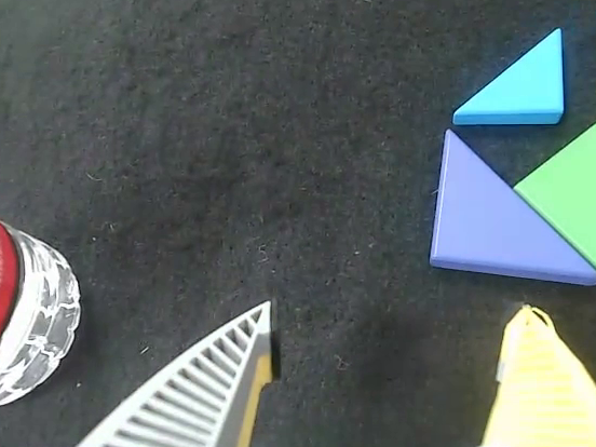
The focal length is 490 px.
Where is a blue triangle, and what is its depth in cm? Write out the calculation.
Location: (523, 85)
Edges: (503, 72), (546, 124)
Span in the image = √((546 - 503)² + (124 - 72)²) = 67 px
Physical span ≈ 2.3 cm
Distance = focal length · physical span / span in the image = 490 · 2.3 / 67 = 16.8 cm
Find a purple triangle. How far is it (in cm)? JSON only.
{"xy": [485, 231], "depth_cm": 14.7}
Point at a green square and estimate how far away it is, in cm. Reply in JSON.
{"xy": [593, 193], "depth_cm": 14.4}
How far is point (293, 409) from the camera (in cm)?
15.1
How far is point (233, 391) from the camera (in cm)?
9.5
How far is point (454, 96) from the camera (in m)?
0.176
